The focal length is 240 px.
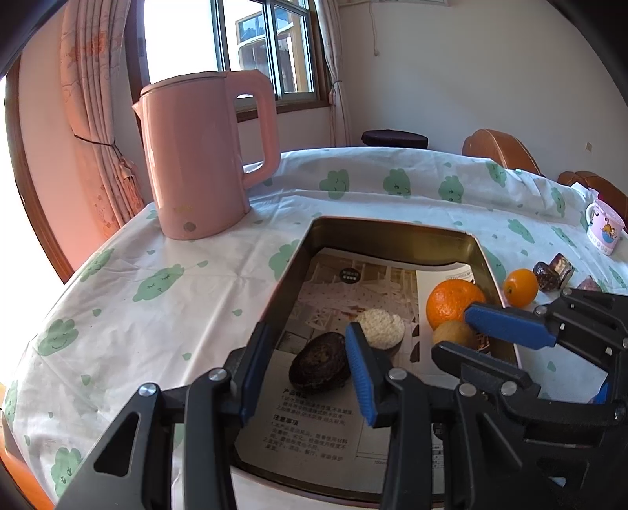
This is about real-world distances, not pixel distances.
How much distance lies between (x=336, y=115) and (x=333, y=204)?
211.7 centimetres

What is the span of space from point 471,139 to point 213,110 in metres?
1.989

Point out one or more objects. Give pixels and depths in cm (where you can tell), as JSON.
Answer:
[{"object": "pink kettle", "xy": [203, 156], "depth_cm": 24.9}, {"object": "big orange", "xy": [451, 300], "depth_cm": 13.7}, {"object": "gold metal tray", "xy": [392, 229], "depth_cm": 19.9}, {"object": "dark purple-brown fruit", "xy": [320, 369], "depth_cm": 12.2}, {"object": "round brown fruit", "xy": [451, 333], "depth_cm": 11.3}, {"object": "small cup", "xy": [605, 231]}]

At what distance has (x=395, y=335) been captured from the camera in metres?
0.129

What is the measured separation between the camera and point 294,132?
1.604 meters

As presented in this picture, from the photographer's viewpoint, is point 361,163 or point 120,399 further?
point 361,163

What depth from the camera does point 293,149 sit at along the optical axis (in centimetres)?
164.2

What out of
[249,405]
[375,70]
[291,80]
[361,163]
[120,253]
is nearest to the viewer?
[249,405]

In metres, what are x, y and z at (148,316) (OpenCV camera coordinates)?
(-0.152, 0.046, 0.191)

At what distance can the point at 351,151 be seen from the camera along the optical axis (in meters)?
0.357

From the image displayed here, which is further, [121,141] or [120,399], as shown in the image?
[121,141]

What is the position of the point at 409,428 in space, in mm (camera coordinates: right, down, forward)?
(29, 45, 52)

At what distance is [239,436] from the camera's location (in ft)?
0.366

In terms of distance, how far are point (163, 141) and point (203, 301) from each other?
198mm

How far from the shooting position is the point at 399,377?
7.5cm

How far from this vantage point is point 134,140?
0.656 metres

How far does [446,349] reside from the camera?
0.096 metres

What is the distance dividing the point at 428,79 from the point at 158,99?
2.501 meters
